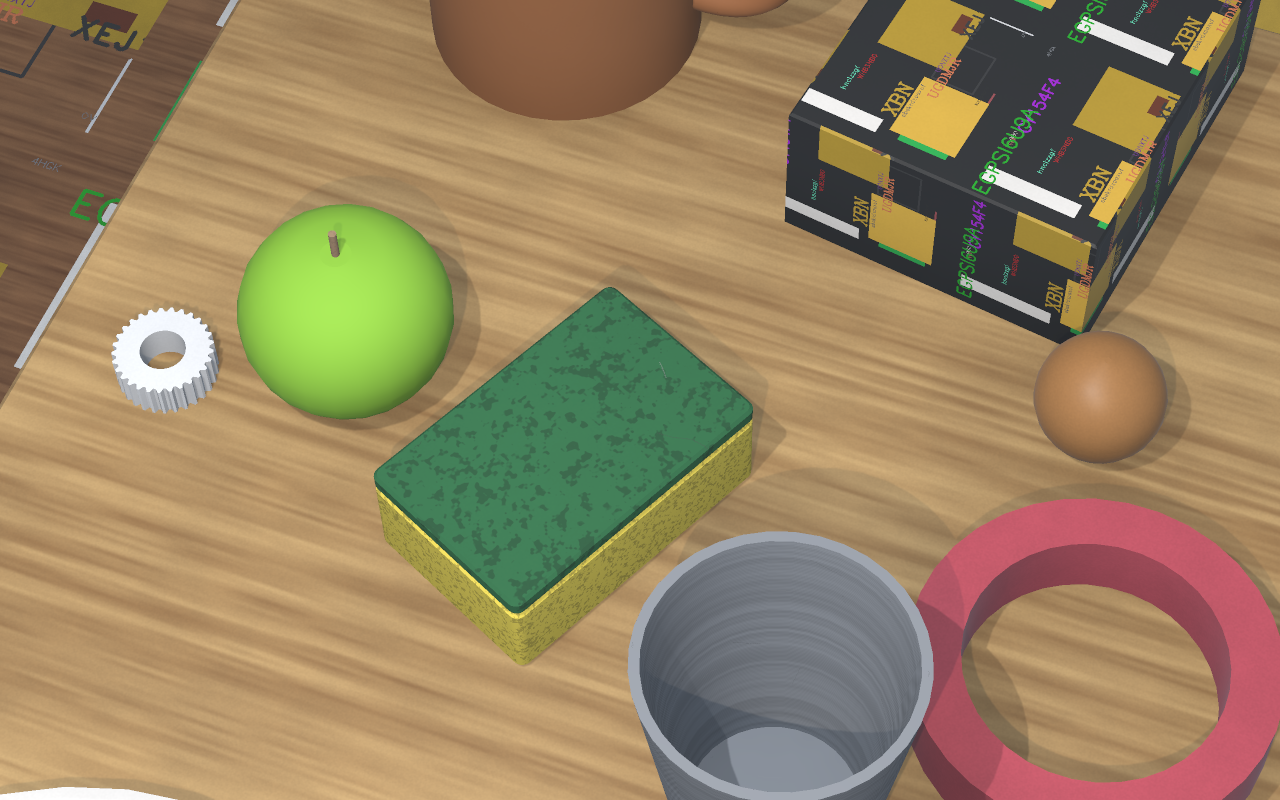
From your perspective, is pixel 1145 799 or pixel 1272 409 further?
pixel 1272 409

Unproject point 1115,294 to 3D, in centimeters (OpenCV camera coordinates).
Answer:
(15.0, -3.3, 94.0)

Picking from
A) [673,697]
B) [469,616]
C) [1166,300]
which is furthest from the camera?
[1166,300]

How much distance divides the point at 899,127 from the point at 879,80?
1.9 centimetres

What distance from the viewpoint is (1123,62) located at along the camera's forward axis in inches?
36.15

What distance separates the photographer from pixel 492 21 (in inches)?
37.30

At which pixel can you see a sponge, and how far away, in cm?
(565, 473), 86.3 cm

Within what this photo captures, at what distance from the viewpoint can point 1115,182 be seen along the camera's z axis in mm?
893

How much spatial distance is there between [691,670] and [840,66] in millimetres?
210

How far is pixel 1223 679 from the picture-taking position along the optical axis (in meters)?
0.853

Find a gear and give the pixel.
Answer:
(155, 342)

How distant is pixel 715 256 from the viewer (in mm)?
951

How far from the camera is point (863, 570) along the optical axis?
2.581ft

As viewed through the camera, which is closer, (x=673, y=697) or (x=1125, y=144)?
(x=673, y=697)

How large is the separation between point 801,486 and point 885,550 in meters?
0.033

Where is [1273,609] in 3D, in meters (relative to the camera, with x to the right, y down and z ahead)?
(0.186, 0.062, 0.878)

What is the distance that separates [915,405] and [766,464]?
51 millimetres

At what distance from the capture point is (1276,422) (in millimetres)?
913

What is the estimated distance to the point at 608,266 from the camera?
3.114 feet
